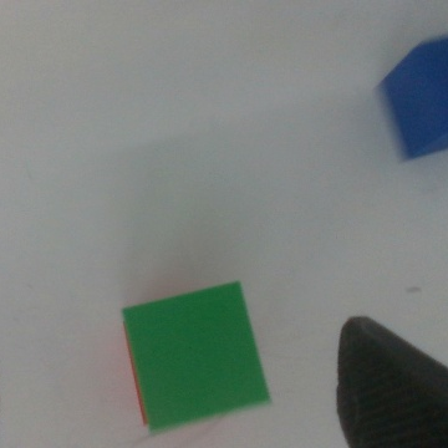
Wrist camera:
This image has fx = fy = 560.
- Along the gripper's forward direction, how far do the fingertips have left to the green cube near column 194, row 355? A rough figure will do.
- about 75 mm
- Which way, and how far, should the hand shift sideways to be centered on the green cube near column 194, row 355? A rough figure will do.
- 11 mm right
